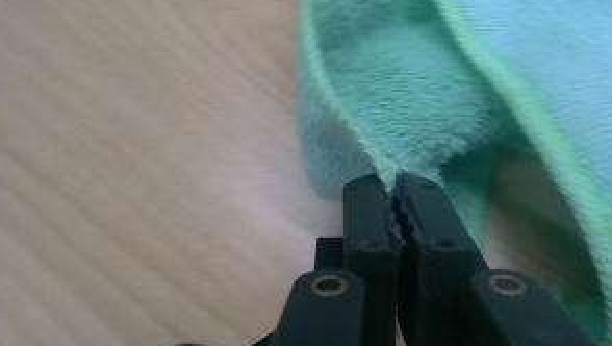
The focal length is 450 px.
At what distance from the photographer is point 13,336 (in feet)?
0.508

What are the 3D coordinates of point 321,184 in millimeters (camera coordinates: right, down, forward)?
(6, 4, 153)

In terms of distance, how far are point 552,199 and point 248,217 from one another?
0.316ft

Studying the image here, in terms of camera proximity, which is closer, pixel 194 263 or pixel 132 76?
pixel 194 263

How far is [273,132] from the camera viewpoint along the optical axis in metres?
0.172

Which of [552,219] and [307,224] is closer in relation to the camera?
[552,219]

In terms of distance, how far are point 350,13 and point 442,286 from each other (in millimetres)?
118

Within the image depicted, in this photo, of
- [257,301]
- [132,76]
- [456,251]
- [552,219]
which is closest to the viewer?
[456,251]

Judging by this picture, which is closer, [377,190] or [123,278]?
[377,190]

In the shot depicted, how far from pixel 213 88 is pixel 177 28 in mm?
44

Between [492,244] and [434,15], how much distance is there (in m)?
0.087

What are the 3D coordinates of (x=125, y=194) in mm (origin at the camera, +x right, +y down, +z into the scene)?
(-66, 8, 173)

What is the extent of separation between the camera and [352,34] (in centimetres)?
16.4

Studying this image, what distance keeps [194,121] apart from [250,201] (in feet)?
0.148

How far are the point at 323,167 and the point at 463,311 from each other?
82 mm

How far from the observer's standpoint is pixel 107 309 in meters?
0.152

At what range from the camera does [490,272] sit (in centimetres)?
7.1

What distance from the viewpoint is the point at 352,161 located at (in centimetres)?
13.1

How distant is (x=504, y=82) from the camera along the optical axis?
107mm

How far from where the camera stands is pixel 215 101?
0.186 m

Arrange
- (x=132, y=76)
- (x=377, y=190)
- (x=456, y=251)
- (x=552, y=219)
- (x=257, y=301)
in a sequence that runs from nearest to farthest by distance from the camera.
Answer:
1. (x=456, y=251)
2. (x=377, y=190)
3. (x=552, y=219)
4. (x=257, y=301)
5. (x=132, y=76)

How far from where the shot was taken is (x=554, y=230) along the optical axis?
11.9 centimetres

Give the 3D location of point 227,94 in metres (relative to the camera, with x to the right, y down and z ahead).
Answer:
(-0.031, -0.031, 0.186)
